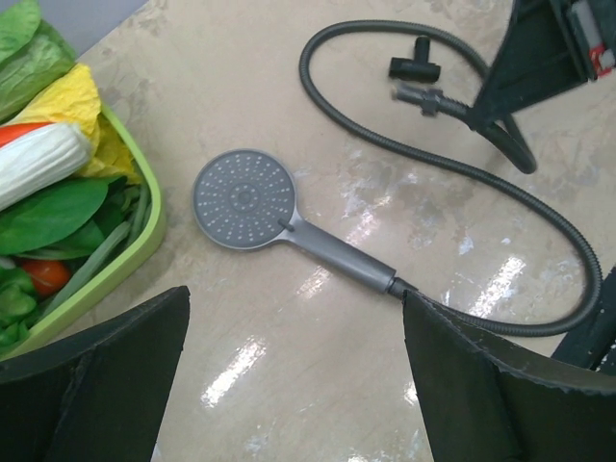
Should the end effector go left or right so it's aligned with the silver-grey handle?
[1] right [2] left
[1]
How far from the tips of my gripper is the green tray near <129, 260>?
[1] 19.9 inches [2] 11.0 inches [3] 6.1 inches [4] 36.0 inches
[2]
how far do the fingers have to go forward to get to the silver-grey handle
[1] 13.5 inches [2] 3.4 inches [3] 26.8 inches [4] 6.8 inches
[4]
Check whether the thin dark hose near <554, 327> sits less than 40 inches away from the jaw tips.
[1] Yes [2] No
[1]
